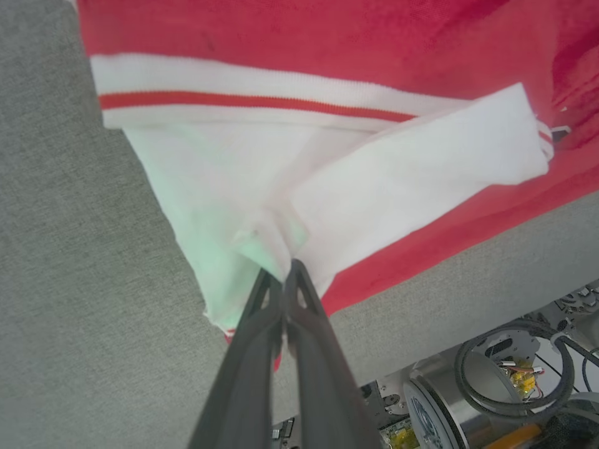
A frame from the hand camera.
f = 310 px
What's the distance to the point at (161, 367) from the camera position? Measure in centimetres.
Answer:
The point at (161, 367) sits about 16.8 centimetres away.
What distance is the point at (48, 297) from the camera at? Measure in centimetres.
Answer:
Roughly 13.5 centimetres.
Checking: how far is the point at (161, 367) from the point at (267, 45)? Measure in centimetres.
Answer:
Just about 17.1 centimetres.
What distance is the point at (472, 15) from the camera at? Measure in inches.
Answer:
That's 4.8 inches.
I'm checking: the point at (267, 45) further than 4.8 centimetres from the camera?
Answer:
yes
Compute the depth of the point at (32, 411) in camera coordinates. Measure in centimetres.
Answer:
Roughly 16.1 centimetres.
